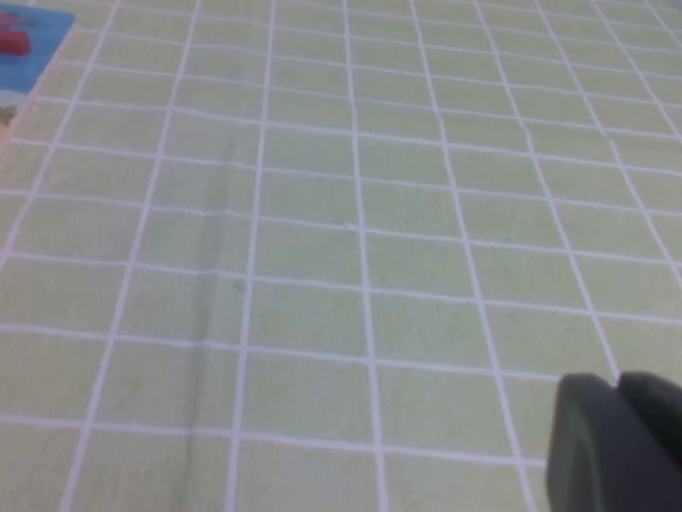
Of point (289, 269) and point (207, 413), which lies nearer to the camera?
Point (207, 413) is closer.
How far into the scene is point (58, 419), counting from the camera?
Close to 0.248 metres.
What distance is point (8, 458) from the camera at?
Depth: 0.234 metres.
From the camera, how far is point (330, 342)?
0.293 metres.
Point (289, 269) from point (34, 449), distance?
That's roughly 0.123 metres.
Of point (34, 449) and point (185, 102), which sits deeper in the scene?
Point (185, 102) is the more distant one.
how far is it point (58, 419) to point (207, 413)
I'd say 0.047 metres.
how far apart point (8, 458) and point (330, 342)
Around 0.116 metres, point to point.
